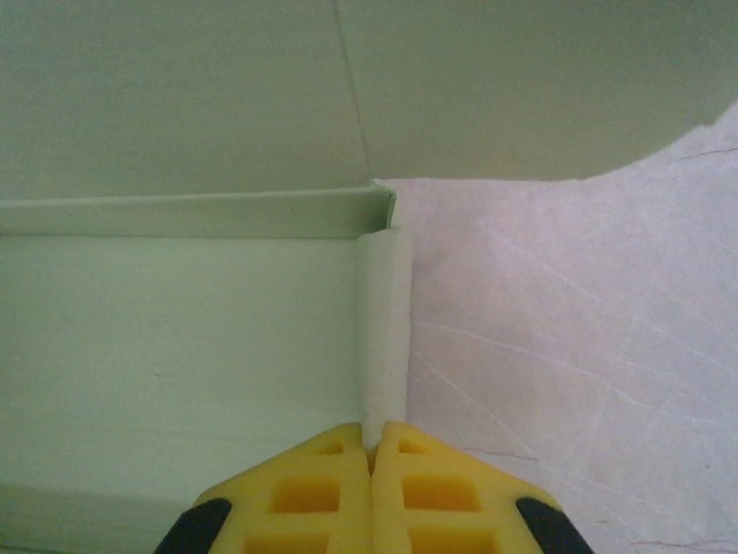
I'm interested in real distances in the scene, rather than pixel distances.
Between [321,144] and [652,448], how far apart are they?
11.4 cm

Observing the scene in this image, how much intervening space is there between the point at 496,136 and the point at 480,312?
0.146 feet

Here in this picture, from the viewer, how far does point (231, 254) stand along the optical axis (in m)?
0.120

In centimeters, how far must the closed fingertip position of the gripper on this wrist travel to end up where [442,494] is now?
2.3

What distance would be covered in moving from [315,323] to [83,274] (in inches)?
2.62

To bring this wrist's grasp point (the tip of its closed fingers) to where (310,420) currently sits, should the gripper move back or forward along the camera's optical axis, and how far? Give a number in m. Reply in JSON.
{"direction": "forward", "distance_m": 0.028}

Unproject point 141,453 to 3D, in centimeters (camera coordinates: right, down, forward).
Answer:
(-6.1, 4.8, 12.3)

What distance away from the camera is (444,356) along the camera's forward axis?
0.120 meters

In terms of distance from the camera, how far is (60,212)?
0.391 ft

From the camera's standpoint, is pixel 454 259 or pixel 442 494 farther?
pixel 454 259

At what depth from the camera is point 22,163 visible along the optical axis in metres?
0.127

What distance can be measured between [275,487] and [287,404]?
5.2 cm

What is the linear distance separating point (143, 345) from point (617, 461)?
0.128 m

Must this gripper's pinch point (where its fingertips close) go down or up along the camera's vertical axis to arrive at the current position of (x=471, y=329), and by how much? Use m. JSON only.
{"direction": "up", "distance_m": 0.022}

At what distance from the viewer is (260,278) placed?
0.392 feet

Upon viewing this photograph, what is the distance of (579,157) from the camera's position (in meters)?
0.112

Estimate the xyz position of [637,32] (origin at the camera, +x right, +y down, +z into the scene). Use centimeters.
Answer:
(6.4, -5.8, 10.6)

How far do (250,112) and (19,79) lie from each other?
0.223 ft

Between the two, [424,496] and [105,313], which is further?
[105,313]

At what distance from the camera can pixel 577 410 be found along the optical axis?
116mm

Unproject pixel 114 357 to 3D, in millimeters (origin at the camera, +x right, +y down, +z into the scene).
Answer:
(-69, 22, 124)

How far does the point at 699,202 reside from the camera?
0.108 m

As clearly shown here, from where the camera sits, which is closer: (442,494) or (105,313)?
(442,494)

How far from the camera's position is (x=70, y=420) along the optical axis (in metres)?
0.127

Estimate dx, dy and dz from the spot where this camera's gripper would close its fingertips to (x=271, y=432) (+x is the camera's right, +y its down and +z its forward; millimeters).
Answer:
(-26, 6, 28)
